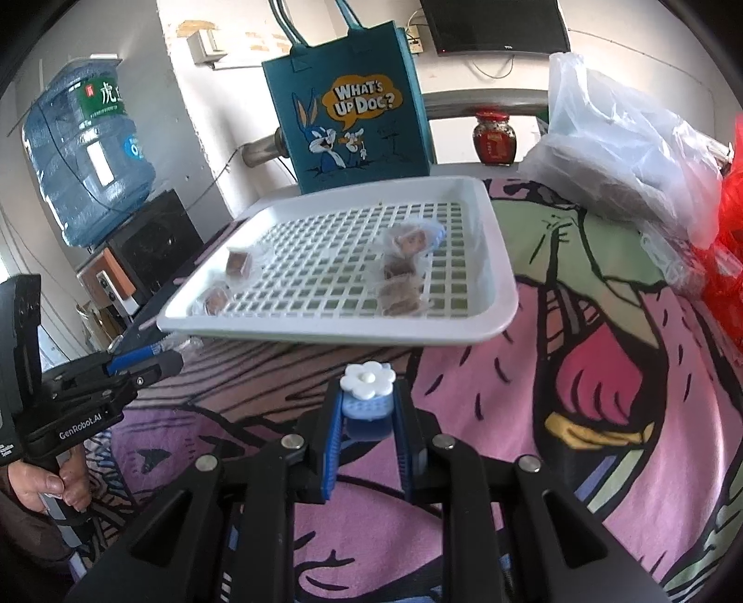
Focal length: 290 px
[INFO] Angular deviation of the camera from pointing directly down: 51°
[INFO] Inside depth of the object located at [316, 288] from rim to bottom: 0.028 m
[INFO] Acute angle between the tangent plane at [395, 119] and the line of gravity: 5°
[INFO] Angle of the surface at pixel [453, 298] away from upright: 87°
